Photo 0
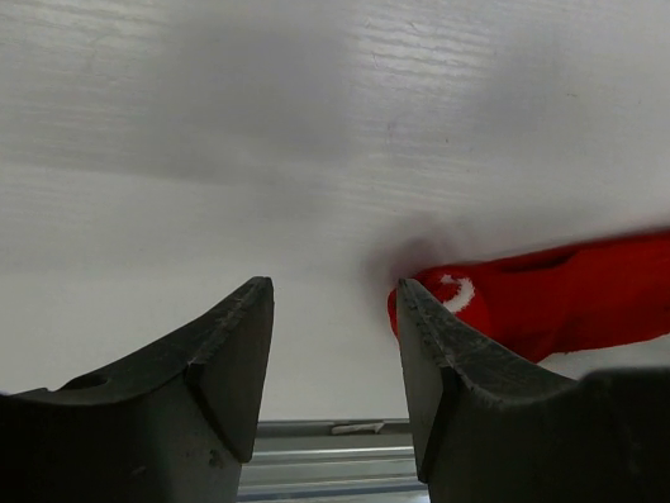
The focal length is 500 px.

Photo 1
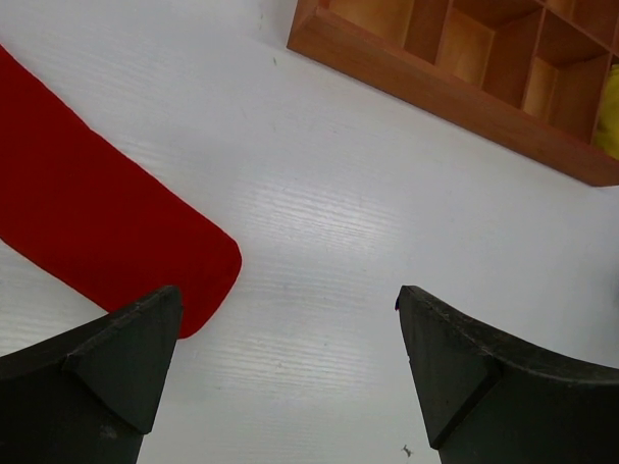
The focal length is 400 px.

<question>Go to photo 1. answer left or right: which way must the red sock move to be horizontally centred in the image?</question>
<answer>right</answer>
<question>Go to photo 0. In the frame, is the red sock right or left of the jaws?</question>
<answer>right</answer>
